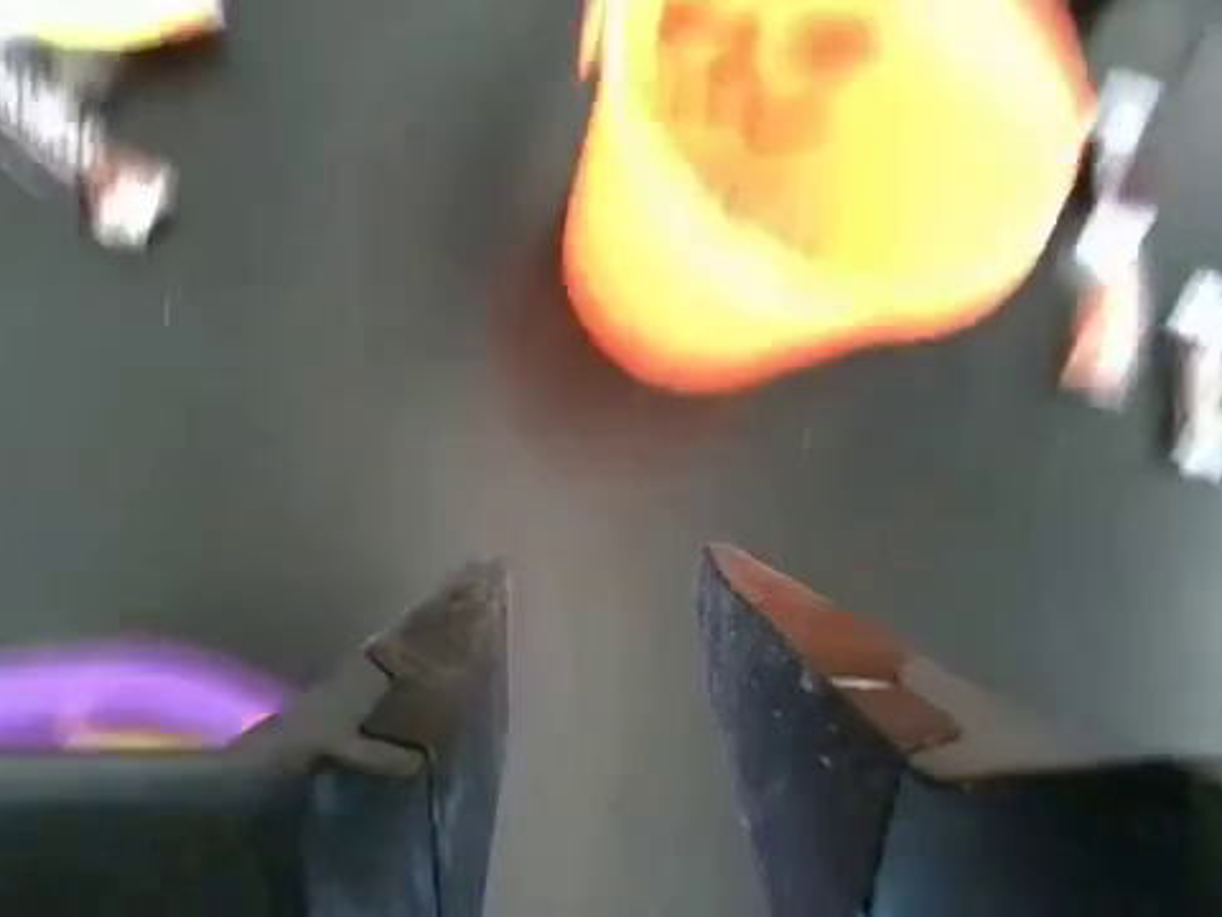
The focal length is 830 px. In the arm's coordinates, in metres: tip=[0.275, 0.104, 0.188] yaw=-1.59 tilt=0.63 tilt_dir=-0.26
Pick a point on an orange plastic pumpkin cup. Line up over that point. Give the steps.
Orange plastic pumpkin cup: pixel (836, 141)
Spot straight below the gripper: (461, 640)
Error right in the picture: about 0.140 m
Error up in the picture: about 0.191 m
Picture right, in the arm's axes = (cos(yaw), sin(yaw)) = (cos(-1.59), sin(-1.59)) = (-0.019, -1.000)
Picture up, in the arm's axes = (-sin(yaw), cos(yaw)) = (1.000, -0.019)
Move = error right * picture right + error up * picture up = 0.140 * (-0.019, -1.000) + 0.191 * (1.000, -0.019) = (0.188, -0.144) m
Goal = tip + move = (0.275, 0.104) + (0.188, -0.144) = (0.463, -0.040) m
Length of the move = sqrt(0.188^2 + (-0.144)^2) = 0.237 m
Lined up before moving (within 0.02 m)? 0.237 >= 0.02, so no
